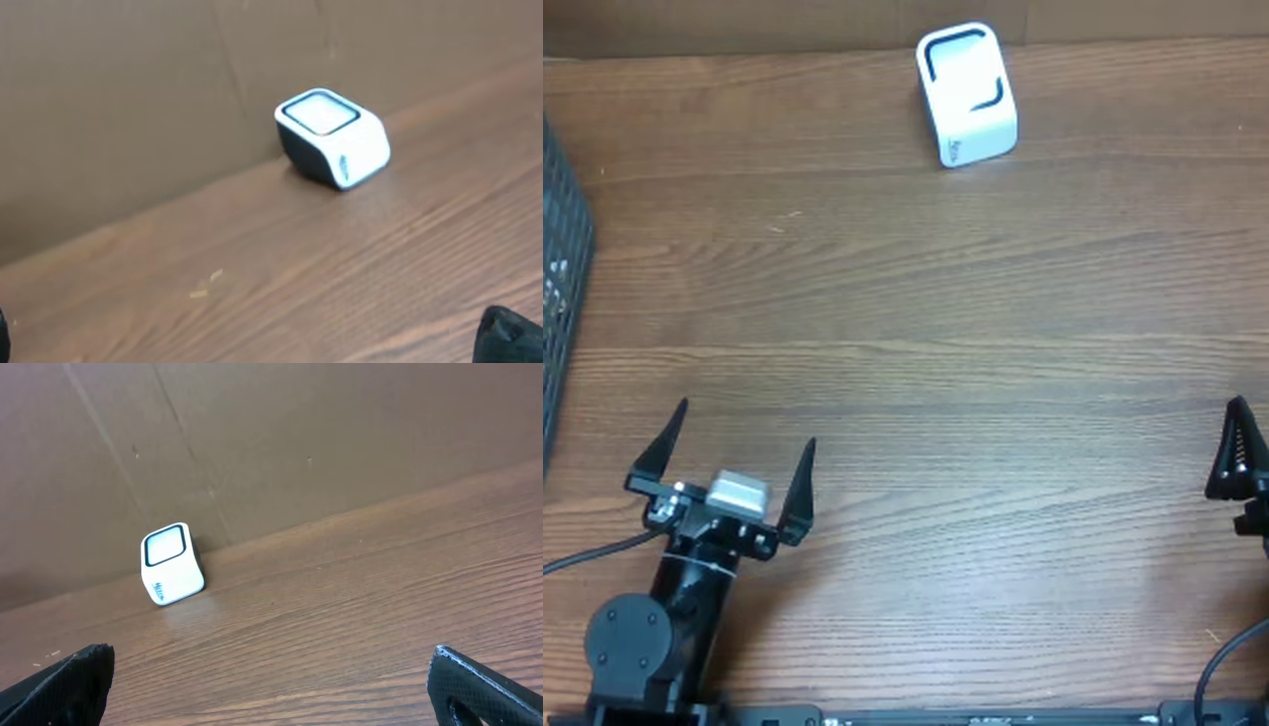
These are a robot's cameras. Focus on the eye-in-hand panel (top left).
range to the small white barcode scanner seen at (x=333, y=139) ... 19.8 inches
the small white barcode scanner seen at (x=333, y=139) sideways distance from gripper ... 4.3 inches right
